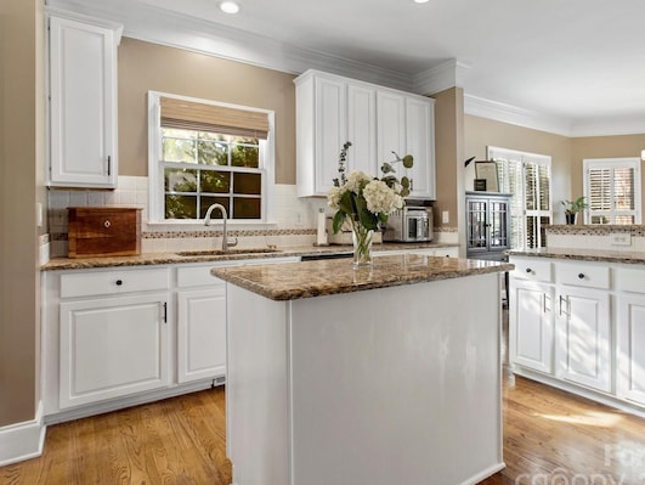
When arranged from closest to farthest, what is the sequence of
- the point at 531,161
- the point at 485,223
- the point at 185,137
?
the point at 185,137 < the point at 485,223 < the point at 531,161

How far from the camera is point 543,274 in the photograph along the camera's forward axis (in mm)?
2887

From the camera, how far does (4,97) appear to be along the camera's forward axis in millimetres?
2129

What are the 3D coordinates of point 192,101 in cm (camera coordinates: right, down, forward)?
(-105, -114, 343)

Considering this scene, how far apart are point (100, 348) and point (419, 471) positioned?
193 centimetres

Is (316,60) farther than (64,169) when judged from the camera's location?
Yes

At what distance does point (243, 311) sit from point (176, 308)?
4.32ft

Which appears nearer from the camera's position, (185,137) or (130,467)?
(130,467)

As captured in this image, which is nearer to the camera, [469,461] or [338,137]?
[469,461]

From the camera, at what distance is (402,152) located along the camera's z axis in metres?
4.28

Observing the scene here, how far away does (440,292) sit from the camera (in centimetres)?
174

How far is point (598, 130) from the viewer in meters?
6.73

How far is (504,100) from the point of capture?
221 inches

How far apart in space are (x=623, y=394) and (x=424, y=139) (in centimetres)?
287

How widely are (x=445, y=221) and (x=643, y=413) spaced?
7.96 feet

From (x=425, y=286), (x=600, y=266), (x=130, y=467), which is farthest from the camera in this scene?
(x=600, y=266)

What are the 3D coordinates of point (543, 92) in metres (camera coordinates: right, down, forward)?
(2.87, -1.94, 5.30)

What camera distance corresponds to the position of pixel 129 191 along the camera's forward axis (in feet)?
10.7

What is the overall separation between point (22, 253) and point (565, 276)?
3.16 meters

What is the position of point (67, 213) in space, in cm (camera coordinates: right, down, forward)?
(-173, -20, 296)

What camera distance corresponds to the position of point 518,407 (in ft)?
8.60

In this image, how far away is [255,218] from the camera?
3.80 m

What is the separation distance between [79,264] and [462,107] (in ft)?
12.3
